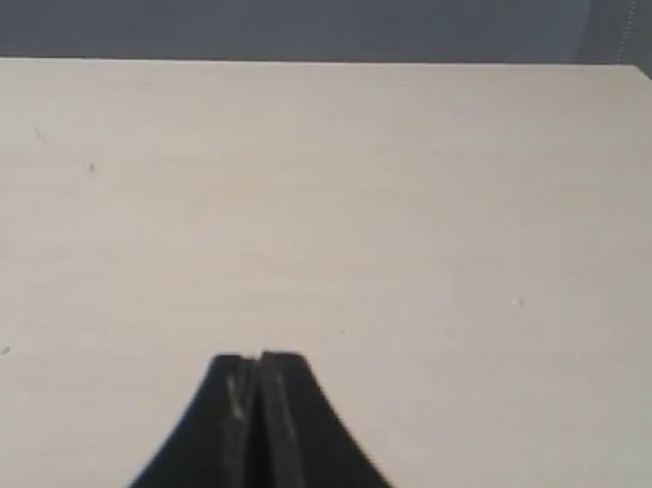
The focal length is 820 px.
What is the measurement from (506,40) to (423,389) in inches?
27.16

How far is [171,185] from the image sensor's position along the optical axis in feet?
1.652

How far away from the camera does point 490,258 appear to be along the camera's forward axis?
466 millimetres

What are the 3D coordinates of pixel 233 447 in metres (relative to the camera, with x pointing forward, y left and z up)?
(0.090, 0.010, -0.022)

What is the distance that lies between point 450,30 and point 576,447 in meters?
0.679

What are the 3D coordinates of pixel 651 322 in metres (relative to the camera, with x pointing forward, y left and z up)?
(0.434, -0.163, -0.039)

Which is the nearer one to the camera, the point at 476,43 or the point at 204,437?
the point at 204,437

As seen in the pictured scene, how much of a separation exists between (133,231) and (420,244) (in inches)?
6.46

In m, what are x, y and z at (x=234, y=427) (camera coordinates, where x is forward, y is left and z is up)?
(0.094, 0.010, -0.021)

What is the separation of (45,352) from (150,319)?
5.2cm

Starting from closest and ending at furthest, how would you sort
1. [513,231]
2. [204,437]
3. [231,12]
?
[204,437]
[513,231]
[231,12]

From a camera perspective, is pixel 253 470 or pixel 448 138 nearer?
pixel 253 470

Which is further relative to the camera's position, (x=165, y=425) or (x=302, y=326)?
(x=302, y=326)

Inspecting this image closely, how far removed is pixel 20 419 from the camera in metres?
0.346

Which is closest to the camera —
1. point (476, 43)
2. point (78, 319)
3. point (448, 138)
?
point (78, 319)

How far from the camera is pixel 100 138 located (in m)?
0.545

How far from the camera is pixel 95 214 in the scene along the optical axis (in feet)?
1.545

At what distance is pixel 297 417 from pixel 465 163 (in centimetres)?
47.2

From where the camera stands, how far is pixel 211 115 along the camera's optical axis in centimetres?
58.3

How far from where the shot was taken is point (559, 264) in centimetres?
46.7

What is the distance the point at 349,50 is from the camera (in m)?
0.941

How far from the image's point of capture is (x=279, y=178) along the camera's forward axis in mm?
520

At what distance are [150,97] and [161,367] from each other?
28.5 cm
